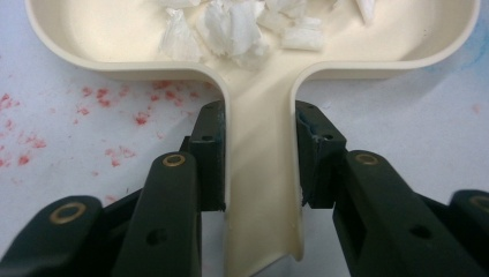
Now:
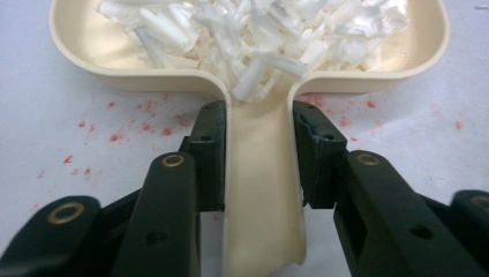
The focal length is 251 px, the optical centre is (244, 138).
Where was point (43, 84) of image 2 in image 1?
out of view
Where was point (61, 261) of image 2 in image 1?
on the gripper
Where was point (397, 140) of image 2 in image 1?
[270, 82]
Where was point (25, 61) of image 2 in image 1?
out of view
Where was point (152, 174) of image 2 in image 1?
on the gripper
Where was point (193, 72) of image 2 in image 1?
moved
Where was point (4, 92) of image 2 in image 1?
out of view
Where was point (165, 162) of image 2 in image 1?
on the gripper
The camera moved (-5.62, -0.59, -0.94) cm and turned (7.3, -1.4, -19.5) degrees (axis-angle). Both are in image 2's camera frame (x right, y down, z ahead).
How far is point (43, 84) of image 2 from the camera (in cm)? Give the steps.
Match in image 1: out of view, so can't triangulate
Depth by eye ≈ 12.3 cm
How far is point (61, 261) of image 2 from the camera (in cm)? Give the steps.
Match in image 1: it moves with the camera, so can't triangulate
Depth by eye ≈ 4.0 cm
